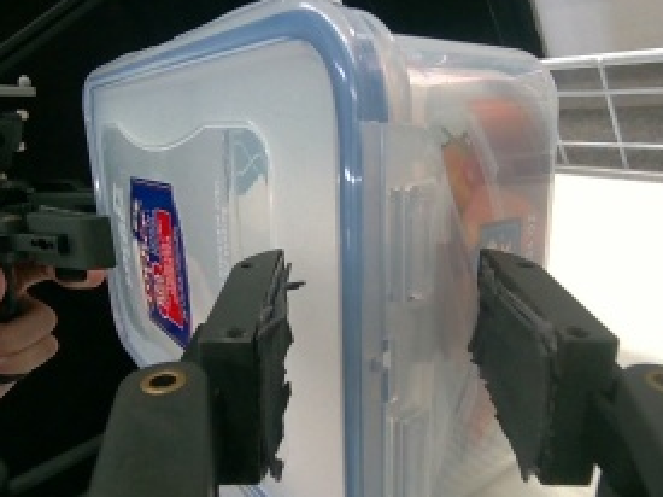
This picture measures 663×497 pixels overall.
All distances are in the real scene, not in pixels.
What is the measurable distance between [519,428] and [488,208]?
47 millimetres

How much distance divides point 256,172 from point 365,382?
6.2 cm

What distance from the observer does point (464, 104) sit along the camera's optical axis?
10.2 cm

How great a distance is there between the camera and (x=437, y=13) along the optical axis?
1.32 m

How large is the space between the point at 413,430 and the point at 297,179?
0.06 meters

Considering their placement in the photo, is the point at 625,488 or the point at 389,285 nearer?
the point at 625,488

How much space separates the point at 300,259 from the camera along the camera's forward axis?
0.11 m

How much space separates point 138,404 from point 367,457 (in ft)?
0.17

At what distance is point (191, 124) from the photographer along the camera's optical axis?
0.17 m

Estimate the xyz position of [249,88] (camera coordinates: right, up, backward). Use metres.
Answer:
(-0.019, 0.038, -0.124)

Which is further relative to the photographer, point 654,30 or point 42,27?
point 654,30

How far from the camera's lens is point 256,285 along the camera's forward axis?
0.290 ft

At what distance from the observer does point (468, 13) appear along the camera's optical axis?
1.29 meters

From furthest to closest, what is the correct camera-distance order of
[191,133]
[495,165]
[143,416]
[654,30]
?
1. [654,30]
2. [191,133]
3. [495,165]
4. [143,416]

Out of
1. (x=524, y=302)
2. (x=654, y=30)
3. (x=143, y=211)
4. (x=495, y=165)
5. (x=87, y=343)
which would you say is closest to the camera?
(x=524, y=302)

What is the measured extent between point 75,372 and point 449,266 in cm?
133.1

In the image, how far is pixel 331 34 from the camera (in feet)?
0.29

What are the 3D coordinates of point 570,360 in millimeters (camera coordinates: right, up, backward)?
(32, -15, -70)

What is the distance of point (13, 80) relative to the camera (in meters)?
1.01

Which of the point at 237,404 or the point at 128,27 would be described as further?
the point at 128,27

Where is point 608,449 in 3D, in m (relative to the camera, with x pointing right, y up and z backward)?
(0.036, -0.026, -0.066)

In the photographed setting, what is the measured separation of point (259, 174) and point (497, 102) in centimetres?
5.8

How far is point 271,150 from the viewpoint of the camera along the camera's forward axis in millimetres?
120
